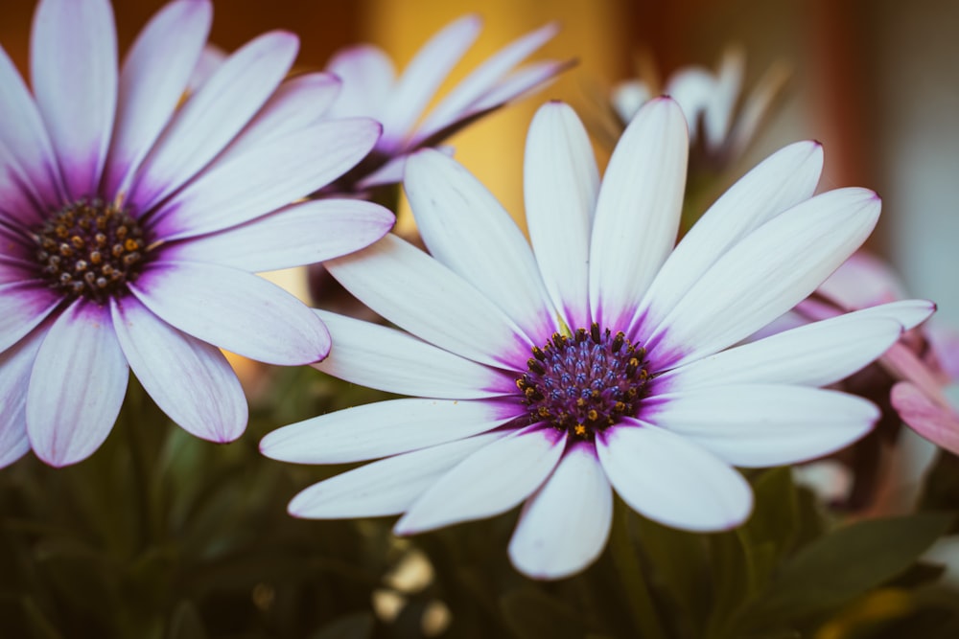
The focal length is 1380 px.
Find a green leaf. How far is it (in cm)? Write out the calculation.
Position in the image: (846, 565)
Edges: (742, 617), (951, 515)
Size in the image = √((951 - 742)² + (617 - 515)²) = 233 px
Actual size ≈ 2.4 cm
Depth = focal length × actual size / size in the image = 1380 × 2.4 / 233 = 14.2 cm
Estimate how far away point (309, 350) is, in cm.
12.1
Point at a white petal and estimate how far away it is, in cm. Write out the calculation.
Position in the image: (385, 428)
Edges: (260, 447), (521, 409)
Size in the image = √((521 - 260)² + (447 - 409)²) = 264 px
Actual size ≈ 2.3 cm
Depth = focal length × actual size / size in the image = 1380 × 2.3 / 264 = 12.0 cm
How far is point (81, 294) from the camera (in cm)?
13.7
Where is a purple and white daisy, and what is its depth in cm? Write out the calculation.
Position in the image: (592, 343)
Edges: (261, 444), (908, 305)
Size in the image = √((908 - 261)² + (444 - 305)²) = 662 px
Actual size ≈ 6.0 cm
Depth = focal length × actual size / size in the image = 1380 × 6.0 / 662 = 12.5 cm
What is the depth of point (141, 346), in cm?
12.6
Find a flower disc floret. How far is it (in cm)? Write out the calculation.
Position in the image: (584, 380)
Edges: (523, 399), (645, 364)
Size in the image = √((645 - 523)² + (399 - 364)²) = 127 px
Actual size ≈ 1.2 cm
Depth = focal length × actual size / size in the image = 1380 × 1.2 / 127 = 13.0 cm
